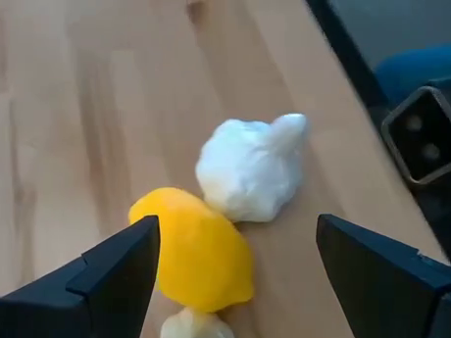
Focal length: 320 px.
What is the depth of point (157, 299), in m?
0.168
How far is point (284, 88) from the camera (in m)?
0.220
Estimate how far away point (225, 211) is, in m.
0.160
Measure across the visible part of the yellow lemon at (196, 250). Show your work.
Actual size ≈ 6.0 cm
Edge pixels: (169, 187), (221, 307)
Size in the image = √((221 - 169)² + (307 - 187)²) = 131 px
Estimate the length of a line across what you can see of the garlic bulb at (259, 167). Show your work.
Actual size ≈ 5.4 cm
Edge pixels: (196, 167), (300, 167)
Size in the image = 300 - 196 = 104 px
